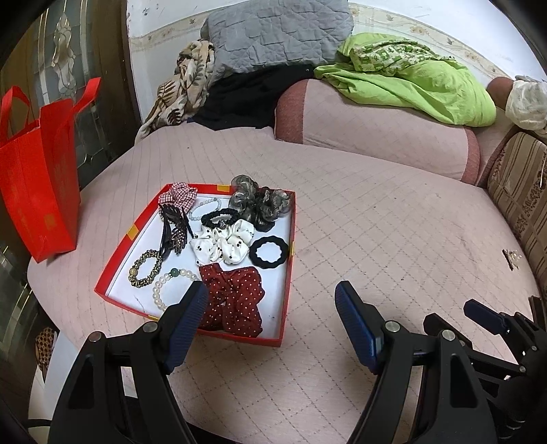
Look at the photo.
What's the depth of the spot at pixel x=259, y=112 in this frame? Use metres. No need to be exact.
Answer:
0.67
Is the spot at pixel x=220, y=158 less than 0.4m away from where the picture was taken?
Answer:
Nope.
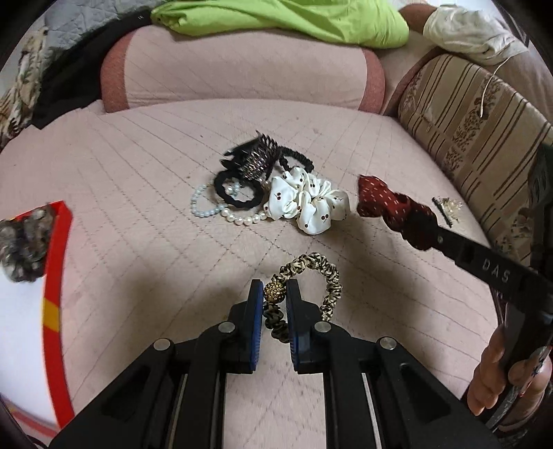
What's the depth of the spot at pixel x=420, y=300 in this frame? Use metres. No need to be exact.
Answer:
0.20
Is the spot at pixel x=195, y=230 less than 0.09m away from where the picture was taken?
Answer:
Nope.
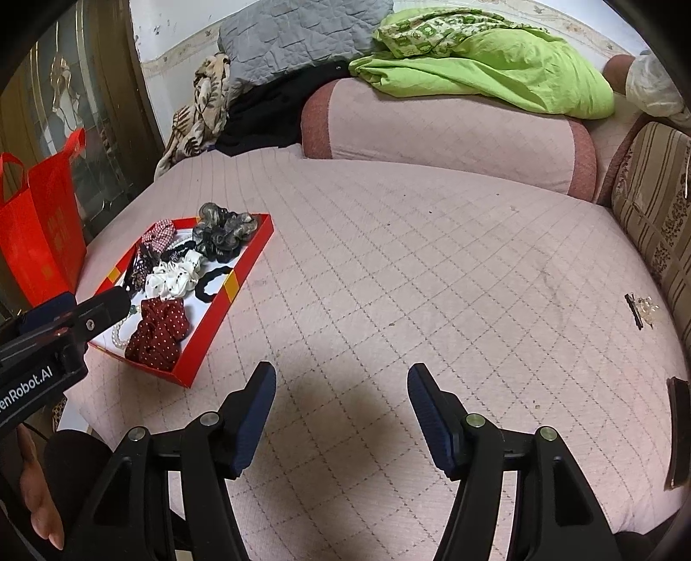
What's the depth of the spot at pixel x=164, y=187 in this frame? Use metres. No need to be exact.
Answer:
0.62
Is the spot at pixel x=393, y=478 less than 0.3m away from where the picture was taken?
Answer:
Yep.
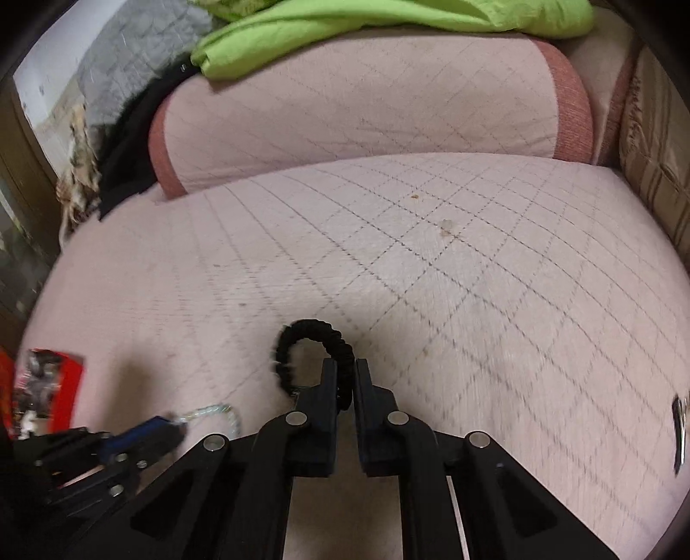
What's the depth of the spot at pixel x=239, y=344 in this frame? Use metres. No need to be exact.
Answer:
0.17
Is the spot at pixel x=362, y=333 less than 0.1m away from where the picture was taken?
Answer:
Nope.
